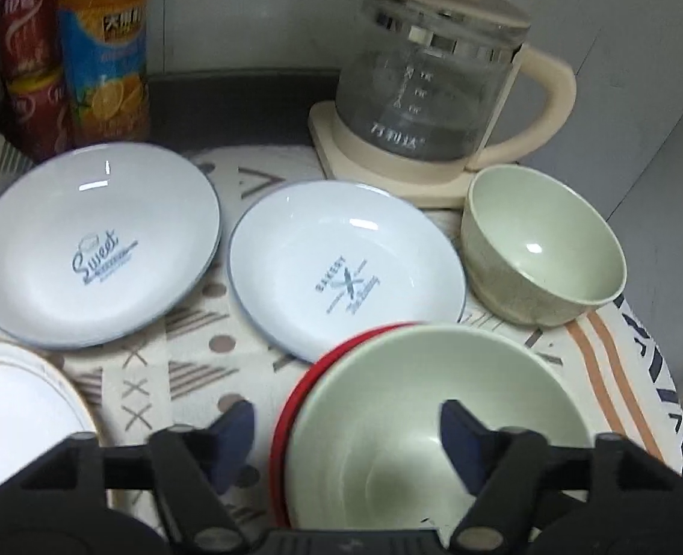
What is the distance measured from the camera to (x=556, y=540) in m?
0.053

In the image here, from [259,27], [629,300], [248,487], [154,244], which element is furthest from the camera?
[629,300]

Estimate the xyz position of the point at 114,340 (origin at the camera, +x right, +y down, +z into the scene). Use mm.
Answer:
(-161, 43, 285)

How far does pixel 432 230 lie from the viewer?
0.372 meters

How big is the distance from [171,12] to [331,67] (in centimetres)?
20.4

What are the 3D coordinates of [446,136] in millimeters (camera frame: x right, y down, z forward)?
(92, -125, 375)

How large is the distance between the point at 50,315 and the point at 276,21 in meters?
0.373

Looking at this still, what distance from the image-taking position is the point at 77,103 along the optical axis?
342 mm

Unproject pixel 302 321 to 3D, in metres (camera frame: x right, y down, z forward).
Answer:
(-0.029, 0.032, 0.327)

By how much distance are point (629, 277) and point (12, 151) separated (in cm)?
121.4

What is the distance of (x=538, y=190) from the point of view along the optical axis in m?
0.394

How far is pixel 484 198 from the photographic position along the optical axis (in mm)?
383

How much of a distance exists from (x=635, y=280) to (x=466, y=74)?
34.99 inches

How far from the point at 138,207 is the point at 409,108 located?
0.246m

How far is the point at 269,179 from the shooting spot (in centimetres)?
41.6

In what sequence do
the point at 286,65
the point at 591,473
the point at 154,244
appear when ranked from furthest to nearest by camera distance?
the point at 286,65 → the point at 154,244 → the point at 591,473

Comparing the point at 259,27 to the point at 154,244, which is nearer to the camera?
the point at 154,244

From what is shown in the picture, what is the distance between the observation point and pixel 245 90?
46.8 centimetres

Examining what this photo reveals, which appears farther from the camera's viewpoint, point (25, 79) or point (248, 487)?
point (25, 79)

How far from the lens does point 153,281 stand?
12.67 inches

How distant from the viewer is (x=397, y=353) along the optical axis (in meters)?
0.212

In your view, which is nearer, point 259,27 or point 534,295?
point 534,295

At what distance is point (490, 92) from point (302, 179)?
19.4 centimetres
